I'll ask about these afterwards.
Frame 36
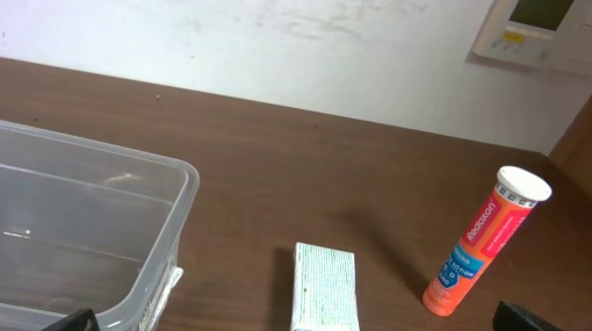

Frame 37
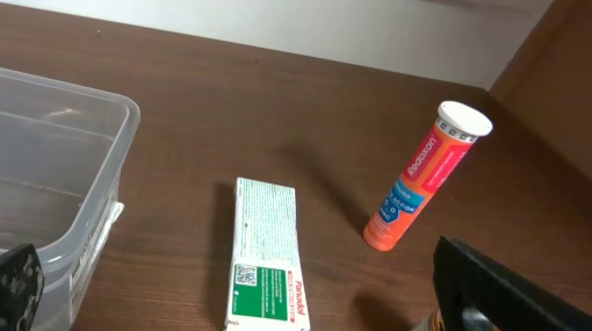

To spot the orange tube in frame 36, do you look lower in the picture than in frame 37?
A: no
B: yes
B: yes

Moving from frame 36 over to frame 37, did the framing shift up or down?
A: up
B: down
B: down

